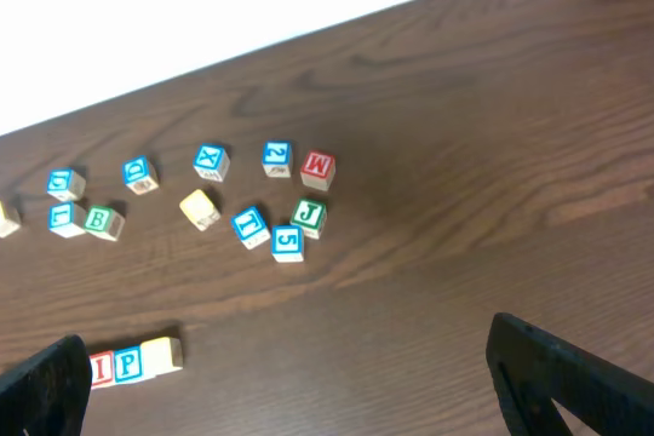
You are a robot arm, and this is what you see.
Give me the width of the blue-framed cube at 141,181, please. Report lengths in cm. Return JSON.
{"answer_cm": 3.8}
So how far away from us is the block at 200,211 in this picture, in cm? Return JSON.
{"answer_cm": 43.4}
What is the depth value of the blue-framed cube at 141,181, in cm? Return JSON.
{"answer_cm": 46.6}
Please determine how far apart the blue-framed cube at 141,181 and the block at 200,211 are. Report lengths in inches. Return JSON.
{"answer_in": 3.6}
